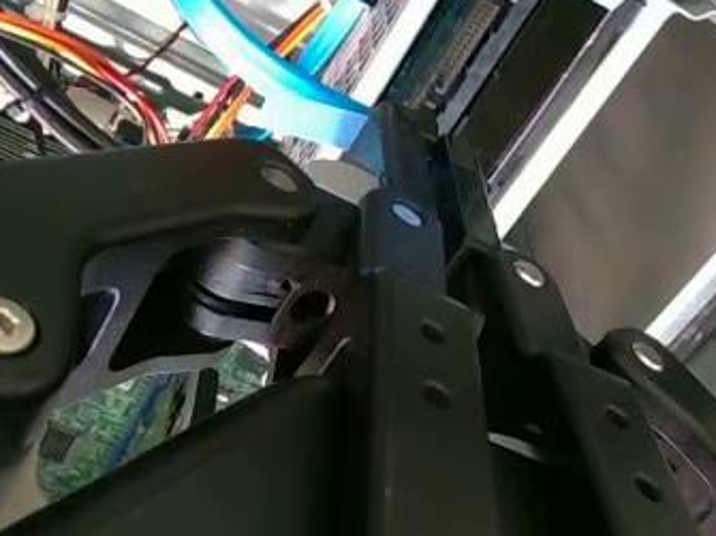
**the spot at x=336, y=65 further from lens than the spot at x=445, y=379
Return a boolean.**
true

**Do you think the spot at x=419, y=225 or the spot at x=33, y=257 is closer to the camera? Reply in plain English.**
Between the spot at x=419, y=225 and the spot at x=33, y=257, the one more in the foreground is the spot at x=33, y=257.

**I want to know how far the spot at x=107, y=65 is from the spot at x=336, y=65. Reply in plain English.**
The spot at x=107, y=65 and the spot at x=336, y=65 sit about 0.065m from each other.

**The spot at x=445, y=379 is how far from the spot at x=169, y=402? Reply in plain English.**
The real-world distance between the spot at x=169, y=402 and the spot at x=445, y=379 is approximately 0.296m.

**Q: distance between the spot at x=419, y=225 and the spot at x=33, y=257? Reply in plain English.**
The actual distance between the spot at x=419, y=225 and the spot at x=33, y=257 is close to 0.055m.

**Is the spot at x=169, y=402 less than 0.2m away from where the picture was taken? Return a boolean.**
false

